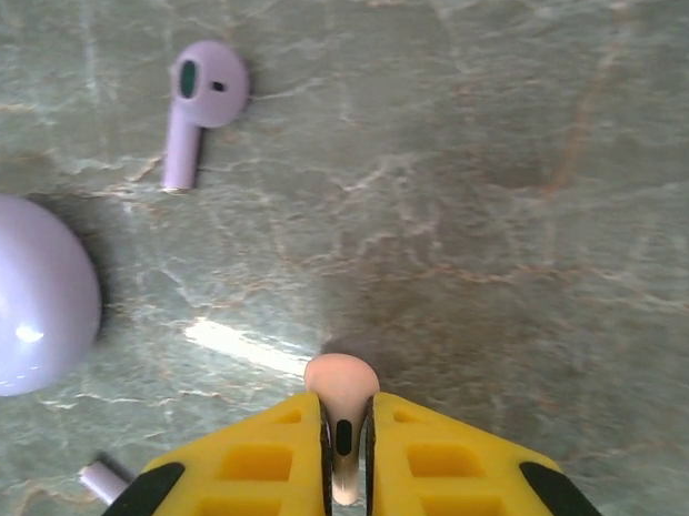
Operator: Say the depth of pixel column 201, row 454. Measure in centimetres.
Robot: 6.6
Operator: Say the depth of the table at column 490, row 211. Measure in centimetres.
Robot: 8.3
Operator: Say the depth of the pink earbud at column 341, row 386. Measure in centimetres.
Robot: 9.2
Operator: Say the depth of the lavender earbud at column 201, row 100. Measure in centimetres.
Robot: 7.9
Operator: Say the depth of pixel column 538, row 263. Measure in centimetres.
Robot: 8.3
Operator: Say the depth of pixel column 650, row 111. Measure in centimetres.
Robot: 7.3
